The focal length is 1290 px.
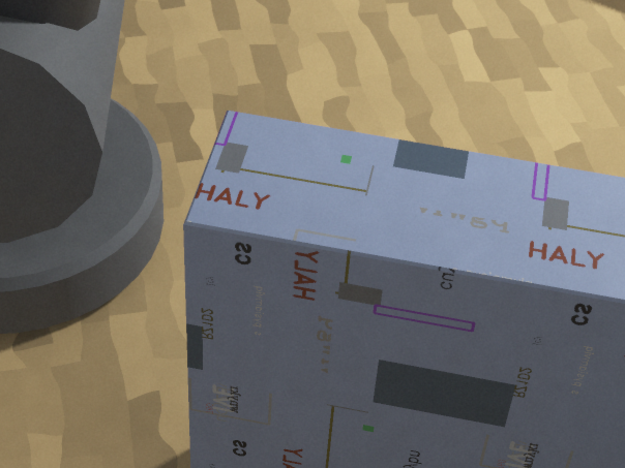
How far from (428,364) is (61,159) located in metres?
0.18

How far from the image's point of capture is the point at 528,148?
661 mm

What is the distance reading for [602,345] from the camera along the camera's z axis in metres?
0.37

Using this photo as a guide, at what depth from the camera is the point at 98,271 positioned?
1.813ft

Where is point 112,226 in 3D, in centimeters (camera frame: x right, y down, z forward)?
(-8.7, -0.3, 55.9)

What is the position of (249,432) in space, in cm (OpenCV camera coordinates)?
(-2.1, 6.7, 43.9)

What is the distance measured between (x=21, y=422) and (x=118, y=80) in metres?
0.22

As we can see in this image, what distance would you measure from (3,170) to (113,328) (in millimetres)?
97

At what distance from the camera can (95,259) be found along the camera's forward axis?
21.60 inches

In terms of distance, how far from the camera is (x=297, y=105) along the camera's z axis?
2.215ft

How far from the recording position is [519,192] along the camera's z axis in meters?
0.39

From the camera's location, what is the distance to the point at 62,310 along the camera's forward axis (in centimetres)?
55.5

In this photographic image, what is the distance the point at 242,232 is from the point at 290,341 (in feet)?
0.15

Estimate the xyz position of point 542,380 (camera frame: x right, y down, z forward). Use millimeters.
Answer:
(70, 44, 390)

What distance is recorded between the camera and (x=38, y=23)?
1.570 ft

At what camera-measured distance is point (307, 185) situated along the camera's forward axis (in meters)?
0.39
